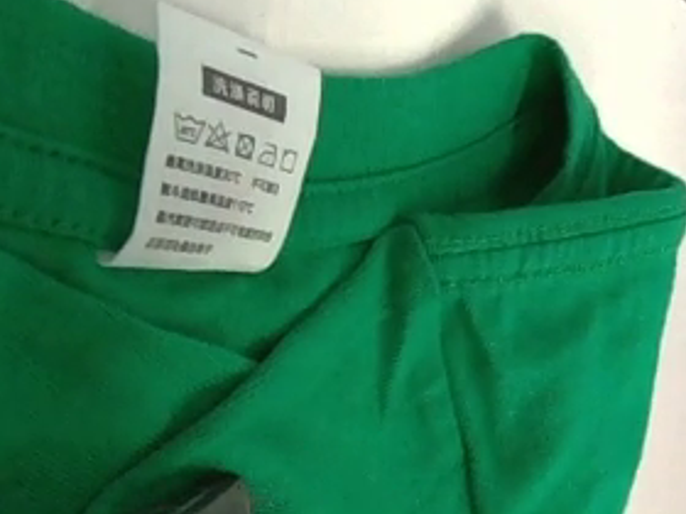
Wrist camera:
Pixel x=527, y=265 sits 19 centimeters from the camera.
In the comparison between the white neck label located at x=216, y=138 and pixel x=307, y=8, the closer to the camera is the white neck label located at x=216, y=138.
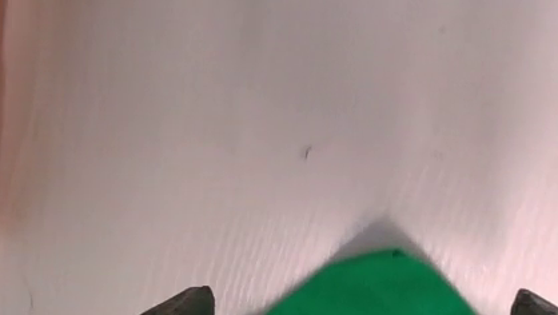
Pixel x=330, y=142 sits 19 centimeters from the camera.
In the comparison between pixel x=454, y=42 and pixel x=86, y=227, the closer to the camera is pixel x=454, y=42.
